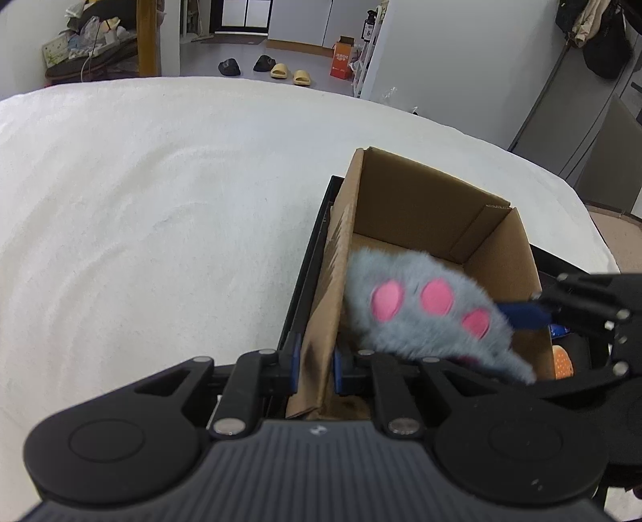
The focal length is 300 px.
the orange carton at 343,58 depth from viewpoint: 165.6 centimeters
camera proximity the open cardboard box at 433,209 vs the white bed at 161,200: the open cardboard box
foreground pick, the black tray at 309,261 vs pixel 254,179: the black tray at 309,261
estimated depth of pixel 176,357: 20.8 centimeters
